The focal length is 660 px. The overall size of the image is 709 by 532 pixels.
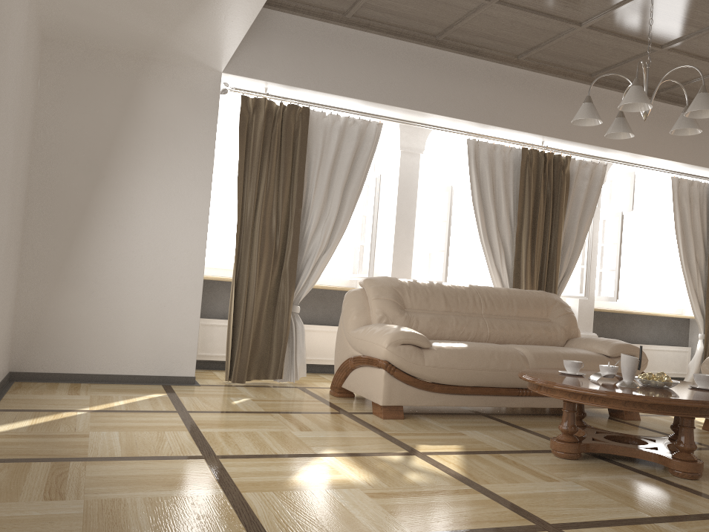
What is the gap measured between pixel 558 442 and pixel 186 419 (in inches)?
77.2

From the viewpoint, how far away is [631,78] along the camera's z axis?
5.98 meters

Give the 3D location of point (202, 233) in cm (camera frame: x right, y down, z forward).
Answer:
(-111, -24, 481)

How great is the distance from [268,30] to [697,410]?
387 centimetres

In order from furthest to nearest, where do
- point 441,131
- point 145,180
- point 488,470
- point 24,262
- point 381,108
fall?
1. point 441,131
2. point 381,108
3. point 145,180
4. point 24,262
5. point 488,470

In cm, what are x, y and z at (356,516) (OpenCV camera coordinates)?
(1, 85, 223)

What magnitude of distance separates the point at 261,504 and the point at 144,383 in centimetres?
263

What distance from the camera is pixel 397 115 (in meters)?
5.64

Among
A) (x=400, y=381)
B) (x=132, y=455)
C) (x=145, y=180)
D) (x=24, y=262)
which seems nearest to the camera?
(x=132, y=455)

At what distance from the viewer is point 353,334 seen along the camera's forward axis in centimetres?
454

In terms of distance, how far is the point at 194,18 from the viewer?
3.92 m

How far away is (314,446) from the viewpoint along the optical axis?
126 inches

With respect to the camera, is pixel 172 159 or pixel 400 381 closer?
pixel 400 381

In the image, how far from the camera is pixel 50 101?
4.45 meters

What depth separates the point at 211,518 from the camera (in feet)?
6.92

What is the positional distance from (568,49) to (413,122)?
140 cm

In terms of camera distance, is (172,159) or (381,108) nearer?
(172,159)

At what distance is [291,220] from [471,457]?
263 centimetres

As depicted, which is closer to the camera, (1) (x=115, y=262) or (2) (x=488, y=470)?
(2) (x=488, y=470)

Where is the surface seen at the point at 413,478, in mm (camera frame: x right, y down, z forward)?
(245, 889, 2750)

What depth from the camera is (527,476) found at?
2.93 meters

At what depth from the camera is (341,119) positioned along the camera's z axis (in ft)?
17.7

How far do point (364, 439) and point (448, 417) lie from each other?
1.00 metres
